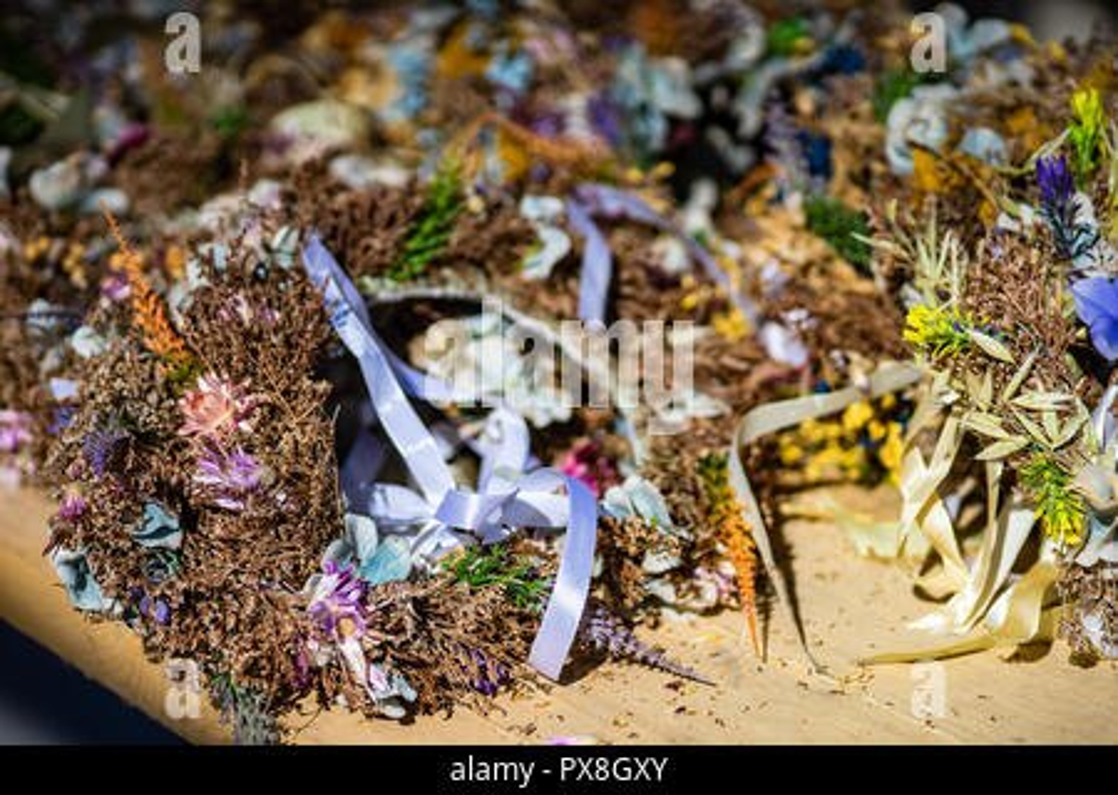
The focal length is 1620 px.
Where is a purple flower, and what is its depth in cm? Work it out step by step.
Position in the image: (339, 599)
Edge pixels: (334, 562), (336, 634)
Apparent span = √((336 − 334)² + (634 − 562)²) = 72 px
Actual span ≈ 2.2 cm
Depth = focal length × actual span ÷ apparent span = 1620 × 2.2 ÷ 72 = 49.5 cm
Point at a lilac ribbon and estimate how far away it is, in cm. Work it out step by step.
Position in the image: (438, 478)
Edge pixels: (304, 249), (582, 612)
Apparent span = √((582 − 304)² + (612 − 249)²) = 457 px
Actual span ≈ 15.3 cm
Depth = focal length × actual span ÷ apparent span = 1620 × 15.3 ÷ 457 = 54.2 cm
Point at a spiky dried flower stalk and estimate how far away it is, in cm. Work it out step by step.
Position in the image: (147, 306)
Edge pixels: (103, 202), (177, 368)
Apparent span = √((177 − 103)² + (368 − 202)²) = 182 px
Actual span ≈ 5.9 cm
Depth = focal length × actual span ÷ apparent span = 1620 × 5.9 ÷ 182 = 52.5 cm
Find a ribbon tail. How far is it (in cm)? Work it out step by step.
Position in the image: (783, 421)
Edge pixels: (781, 607), (885, 366)
Apparent span = √((885 − 781)² + (607 − 366)²) = 262 px
Actual span ≈ 9.3 cm
Depth = focal length × actual span ÷ apparent span = 1620 × 9.3 ÷ 262 = 57.5 cm
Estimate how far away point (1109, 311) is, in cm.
48.9
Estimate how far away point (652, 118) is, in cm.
71.7
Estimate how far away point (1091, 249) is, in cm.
51.2
